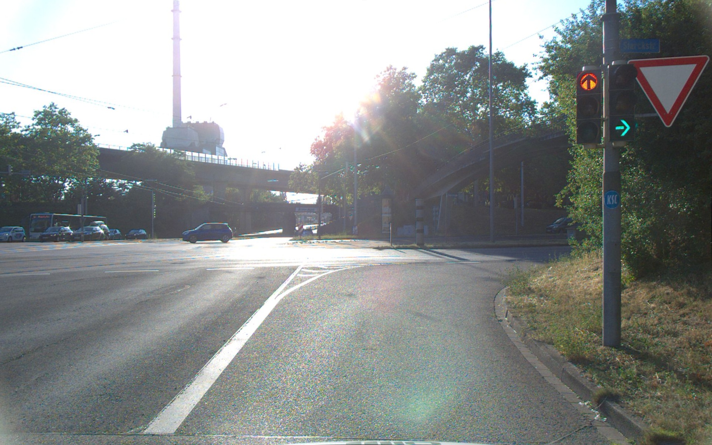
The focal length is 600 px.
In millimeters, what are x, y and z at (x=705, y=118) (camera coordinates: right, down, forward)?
(4721, -1314, 8227)

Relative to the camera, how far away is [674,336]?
22.9 feet

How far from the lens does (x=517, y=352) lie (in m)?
7.19

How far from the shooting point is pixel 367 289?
1344cm

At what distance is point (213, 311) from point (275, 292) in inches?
103

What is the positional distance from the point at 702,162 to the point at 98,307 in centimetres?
1020

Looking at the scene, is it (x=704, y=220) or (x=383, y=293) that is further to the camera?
(x=383, y=293)

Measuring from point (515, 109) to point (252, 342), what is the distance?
236 feet

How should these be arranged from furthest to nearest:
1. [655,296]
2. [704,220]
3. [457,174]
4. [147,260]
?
[457,174]
[147,260]
[704,220]
[655,296]

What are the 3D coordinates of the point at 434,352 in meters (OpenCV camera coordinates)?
(0.87, 1.52, 7.13)

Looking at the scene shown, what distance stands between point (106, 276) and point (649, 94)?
14.3 metres

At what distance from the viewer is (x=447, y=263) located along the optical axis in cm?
2104

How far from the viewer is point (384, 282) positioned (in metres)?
15.2

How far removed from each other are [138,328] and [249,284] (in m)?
5.60

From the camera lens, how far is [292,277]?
1632 centimetres

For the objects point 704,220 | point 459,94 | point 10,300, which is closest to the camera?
point 704,220

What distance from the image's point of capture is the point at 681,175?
363 inches

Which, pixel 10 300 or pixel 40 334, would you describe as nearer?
pixel 40 334

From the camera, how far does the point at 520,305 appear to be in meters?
10.2

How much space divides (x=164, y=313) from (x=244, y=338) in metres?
2.65

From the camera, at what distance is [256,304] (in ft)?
36.2

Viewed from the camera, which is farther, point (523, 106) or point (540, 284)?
point (523, 106)

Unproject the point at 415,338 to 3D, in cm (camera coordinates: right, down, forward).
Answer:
(71, 151, 794)
